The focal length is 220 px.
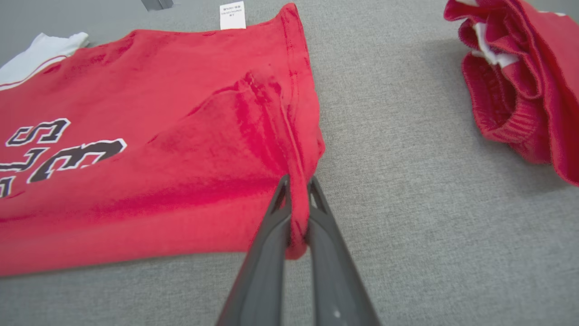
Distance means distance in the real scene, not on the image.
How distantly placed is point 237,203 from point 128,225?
6.9cm

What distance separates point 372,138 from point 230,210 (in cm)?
11.1

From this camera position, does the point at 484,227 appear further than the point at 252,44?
No

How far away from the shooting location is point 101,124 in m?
0.182

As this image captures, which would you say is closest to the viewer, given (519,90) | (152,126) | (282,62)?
(519,90)

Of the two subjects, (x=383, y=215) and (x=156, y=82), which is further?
(x=156, y=82)

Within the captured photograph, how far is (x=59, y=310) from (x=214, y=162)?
5.34 inches

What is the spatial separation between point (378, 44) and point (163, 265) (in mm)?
252

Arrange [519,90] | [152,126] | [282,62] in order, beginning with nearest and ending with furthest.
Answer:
1. [519,90]
2. [152,126]
3. [282,62]

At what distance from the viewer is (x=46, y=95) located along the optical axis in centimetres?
20.4

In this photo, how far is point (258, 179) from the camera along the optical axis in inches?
5.49

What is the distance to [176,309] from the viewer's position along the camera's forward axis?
0.128m

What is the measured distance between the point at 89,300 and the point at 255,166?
0.438 feet

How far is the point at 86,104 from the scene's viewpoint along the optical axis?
19.4 cm

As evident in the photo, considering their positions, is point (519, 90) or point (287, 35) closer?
point (519, 90)

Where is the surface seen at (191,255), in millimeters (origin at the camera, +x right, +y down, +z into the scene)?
(-60, 58, 139)

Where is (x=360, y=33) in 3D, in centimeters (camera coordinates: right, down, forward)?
(7.3, -12.8, 22.1)

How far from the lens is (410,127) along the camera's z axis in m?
0.166

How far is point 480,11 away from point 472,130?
0.269ft

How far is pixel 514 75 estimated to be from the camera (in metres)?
0.125

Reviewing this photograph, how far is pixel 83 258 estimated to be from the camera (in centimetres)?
13.5

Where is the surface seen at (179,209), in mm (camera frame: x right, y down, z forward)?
(-69, 31, 142)

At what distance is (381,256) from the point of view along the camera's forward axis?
131 mm
